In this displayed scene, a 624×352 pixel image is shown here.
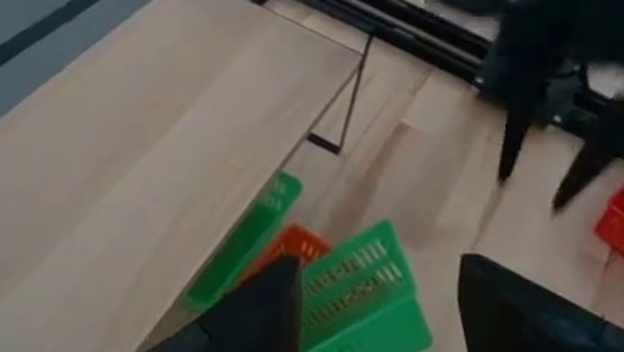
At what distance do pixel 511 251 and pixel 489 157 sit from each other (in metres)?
0.125

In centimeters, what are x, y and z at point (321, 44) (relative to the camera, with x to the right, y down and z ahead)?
(0.9, -12.1, 49.9)

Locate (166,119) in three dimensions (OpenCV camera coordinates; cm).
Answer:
(-11.3, -4.4, 42.5)

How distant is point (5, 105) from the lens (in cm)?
162.5

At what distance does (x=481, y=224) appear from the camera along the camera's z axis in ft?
1.923

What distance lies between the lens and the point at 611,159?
10.46 inches

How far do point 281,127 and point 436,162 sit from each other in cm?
25.7

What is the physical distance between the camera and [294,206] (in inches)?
22.45

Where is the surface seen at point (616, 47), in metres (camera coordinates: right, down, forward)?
(0.140, -0.059, 0.242)

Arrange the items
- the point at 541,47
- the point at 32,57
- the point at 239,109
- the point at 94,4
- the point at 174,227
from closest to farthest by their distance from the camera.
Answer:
the point at 541,47
the point at 174,227
the point at 239,109
the point at 32,57
the point at 94,4

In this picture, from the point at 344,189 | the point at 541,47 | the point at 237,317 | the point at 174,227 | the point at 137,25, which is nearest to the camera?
the point at 237,317

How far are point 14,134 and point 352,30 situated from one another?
0.469 meters

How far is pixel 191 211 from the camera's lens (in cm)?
38.2

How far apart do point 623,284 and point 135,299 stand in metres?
0.502

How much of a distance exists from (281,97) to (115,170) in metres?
0.144

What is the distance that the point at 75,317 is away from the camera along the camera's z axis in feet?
1.076

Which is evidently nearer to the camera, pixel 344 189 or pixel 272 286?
pixel 272 286

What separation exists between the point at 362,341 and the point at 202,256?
0.410 ft

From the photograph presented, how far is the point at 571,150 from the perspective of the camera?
0.666 metres

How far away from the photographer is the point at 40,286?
0.337 meters

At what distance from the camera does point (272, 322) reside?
0.254ft

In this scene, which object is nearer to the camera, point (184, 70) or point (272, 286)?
point (272, 286)

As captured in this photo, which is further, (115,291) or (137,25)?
(137,25)
